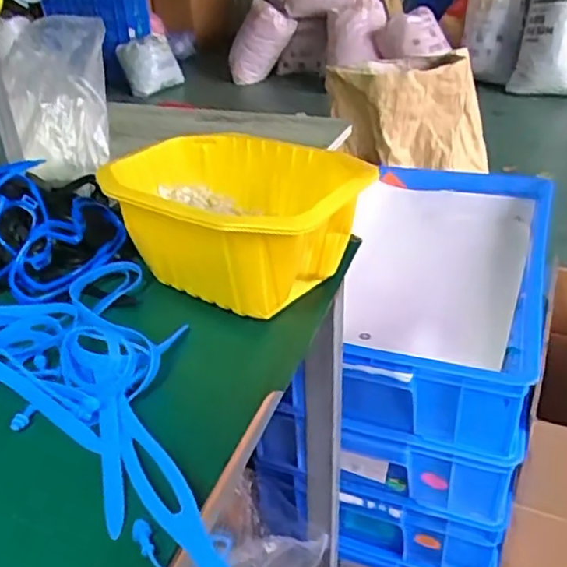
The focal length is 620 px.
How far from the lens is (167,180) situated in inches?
27.34

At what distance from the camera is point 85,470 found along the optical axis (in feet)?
1.39

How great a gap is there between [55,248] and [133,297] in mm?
122

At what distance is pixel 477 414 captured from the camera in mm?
819

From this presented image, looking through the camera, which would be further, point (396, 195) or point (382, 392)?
point (396, 195)

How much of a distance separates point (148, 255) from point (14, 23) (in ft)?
1.36

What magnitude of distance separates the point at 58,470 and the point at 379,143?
1331 mm

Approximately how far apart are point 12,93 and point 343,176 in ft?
1.61

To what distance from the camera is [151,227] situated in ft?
1.83

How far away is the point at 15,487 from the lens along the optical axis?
0.42m

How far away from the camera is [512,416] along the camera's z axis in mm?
809

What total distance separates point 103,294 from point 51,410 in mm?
177

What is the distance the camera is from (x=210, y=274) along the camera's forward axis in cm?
55.2

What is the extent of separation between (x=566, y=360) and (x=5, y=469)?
1188mm

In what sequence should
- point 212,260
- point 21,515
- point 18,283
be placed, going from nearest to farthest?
point 21,515, point 212,260, point 18,283

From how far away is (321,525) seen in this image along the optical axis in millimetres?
912

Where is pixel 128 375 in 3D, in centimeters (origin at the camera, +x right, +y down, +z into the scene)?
(-12.2, 7.3, 48.8)

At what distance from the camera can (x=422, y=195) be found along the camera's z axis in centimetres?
130.5

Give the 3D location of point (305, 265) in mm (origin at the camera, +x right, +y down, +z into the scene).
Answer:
(20, -17, 580)

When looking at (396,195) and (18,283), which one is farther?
(396,195)

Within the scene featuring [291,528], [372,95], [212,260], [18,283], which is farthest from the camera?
[372,95]

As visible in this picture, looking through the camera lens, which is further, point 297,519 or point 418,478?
point 297,519

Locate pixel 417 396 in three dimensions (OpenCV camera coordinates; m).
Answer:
(0.175, 0.147, 0.824)
